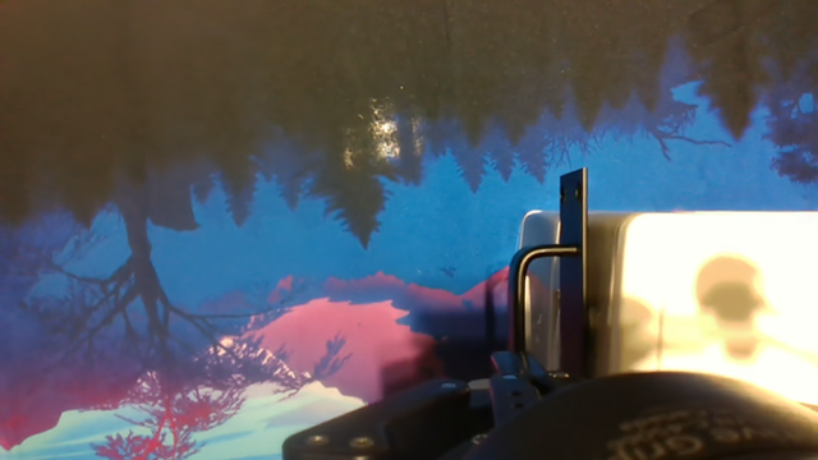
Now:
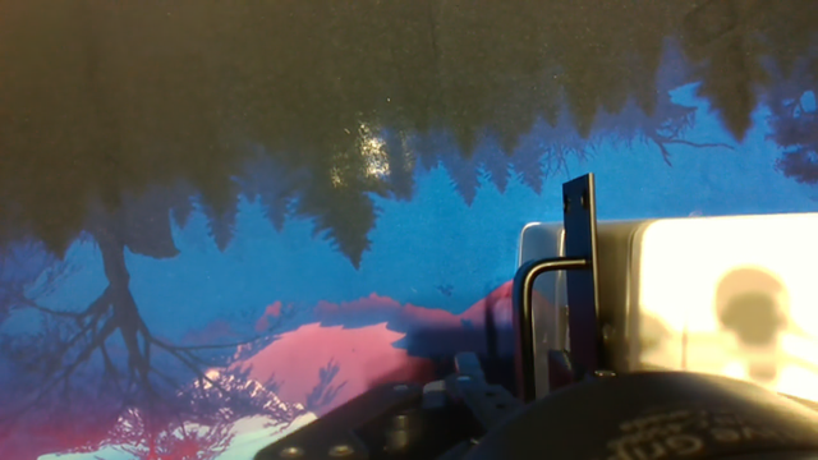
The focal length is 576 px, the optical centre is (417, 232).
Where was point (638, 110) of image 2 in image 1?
[641, 106]
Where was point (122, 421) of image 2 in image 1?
[140, 382]
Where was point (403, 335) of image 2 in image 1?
[407, 313]
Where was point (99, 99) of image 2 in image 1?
[126, 77]
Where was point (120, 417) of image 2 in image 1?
[139, 378]
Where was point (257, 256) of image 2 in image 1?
[272, 232]
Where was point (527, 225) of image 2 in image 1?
[528, 213]
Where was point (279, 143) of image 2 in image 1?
[295, 126]
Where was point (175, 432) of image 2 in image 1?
[190, 395]
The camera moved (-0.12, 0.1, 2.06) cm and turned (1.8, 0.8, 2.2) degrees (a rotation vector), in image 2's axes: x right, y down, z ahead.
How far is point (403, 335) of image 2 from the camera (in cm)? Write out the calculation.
In image 1: (407, 313)
Lens distortion: small
With the camera's turn undone = (407, 313) rotated by (-1.8, -0.8, -2.2) degrees = (402, 332)
Disparity in y = 332 - 335 = -3 px, too small to triangulate
Estimated depth ≈ 39.8 cm
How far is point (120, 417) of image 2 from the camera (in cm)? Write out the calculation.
In image 1: (139, 378)
Lens distortion: small
With the camera's turn undone = (139, 378) rotated by (-1.8, -0.8, -2.2) degrees = (133, 409)
Disparity in x = 133 - 120 = 13 px
Pixels from centre = 133 - 417 = -284 px
Depth = (focal length × move right - pixels from centre × move ahead) / disparity = (576 × (-0.12) - (-284) × 2.06) / 13 = (-69.12 - (-585.04)) / 13 = 515.92 / 13 = 39.7 cm
